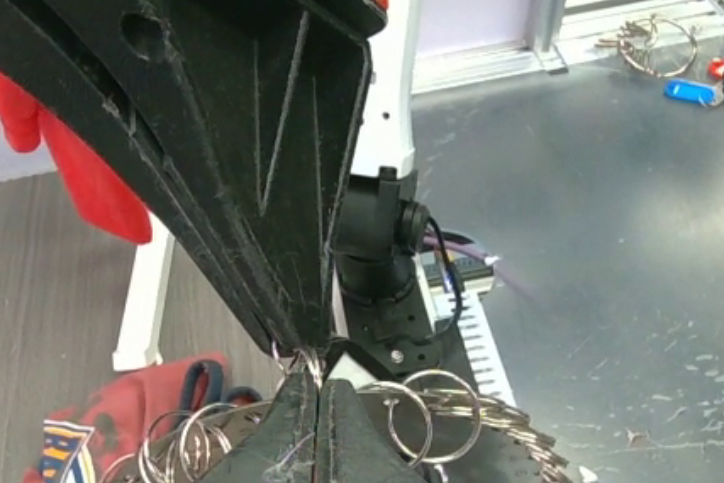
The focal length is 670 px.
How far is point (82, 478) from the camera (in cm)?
47.5
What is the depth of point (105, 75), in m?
0.14
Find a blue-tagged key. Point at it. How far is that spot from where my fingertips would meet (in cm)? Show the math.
Where the fingertips would meet: at (312, 388), depth ≈ 14.9 cm
Blue-tagged key: at (685, 90), depth ≈ 68.6 cm
Ahead = object depth − fingertip depth = 68.6 − 14.9 = 53.7 cm
Right of the fingertips ≈ 38.1 cm
Down from the fingertips ≈ -24.9 cm
Total distance = √(ahead² + right² + down²) = √(53.7² + 38.1² + (-24.9)²) = 70.4 cm
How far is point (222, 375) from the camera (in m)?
0.53
